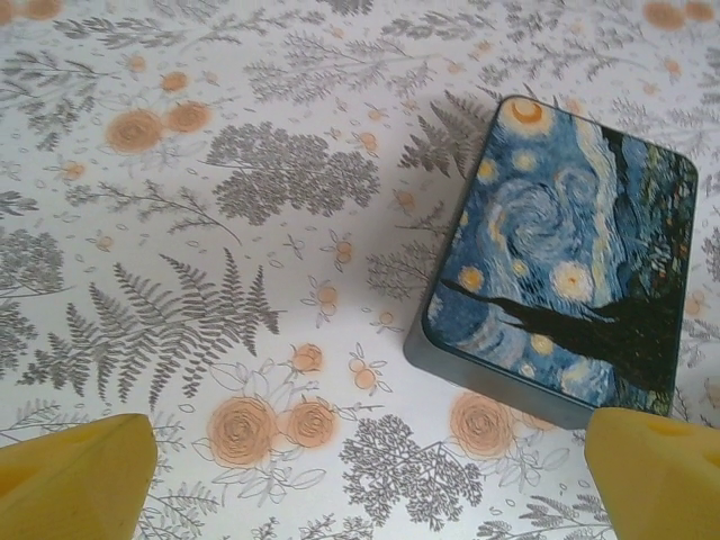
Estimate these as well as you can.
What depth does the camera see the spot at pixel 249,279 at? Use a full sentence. The z-distance from the camera to the spot at pixel 249,279 is 11.7in.
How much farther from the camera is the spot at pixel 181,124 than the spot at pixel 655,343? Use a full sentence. The difference in camera distance, the spot at pixel 181,124 minus the spot at pixel 655,343, is 4.7in.
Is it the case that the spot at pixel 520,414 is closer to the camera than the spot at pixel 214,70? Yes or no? yes
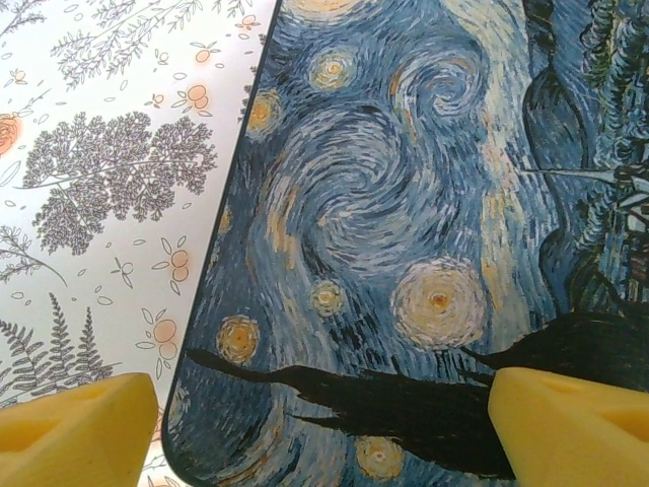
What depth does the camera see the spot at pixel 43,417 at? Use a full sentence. The z-distance from the camera to the spot at pixel 43,417 is 2.8in.
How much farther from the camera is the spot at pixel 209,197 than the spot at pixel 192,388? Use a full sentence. The difference in camera distance, the spot at pixel 209,197 minus the spot at pixel 192,388, is 3.9in.
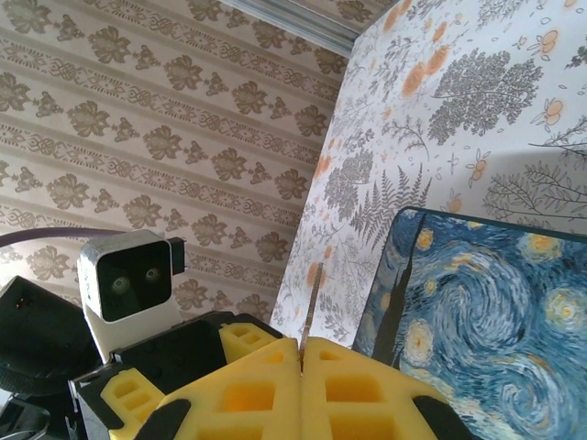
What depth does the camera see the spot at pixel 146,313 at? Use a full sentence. The z-distance from the camera to the spot at pixel 146,313 is 8.1in.
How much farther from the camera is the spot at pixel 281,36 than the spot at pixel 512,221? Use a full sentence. The difference in camera distance, the spot at pixel 281,36 minus the spot at pixel 512,221, is 19.5in.
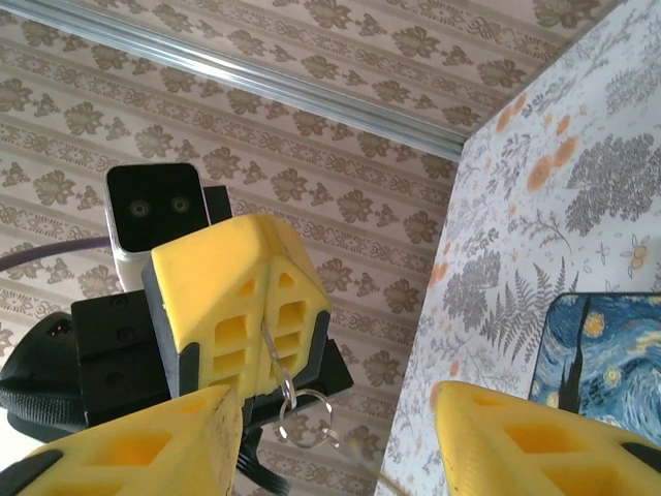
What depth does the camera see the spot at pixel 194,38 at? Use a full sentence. The z-distance from the camera to the spot at pixel 194,38 is 29.5in.
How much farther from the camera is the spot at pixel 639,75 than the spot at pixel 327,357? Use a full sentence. The difference in camera distance, the spot at pixel 639,75 minus the spot at pixel 327,357, is 6.1in.
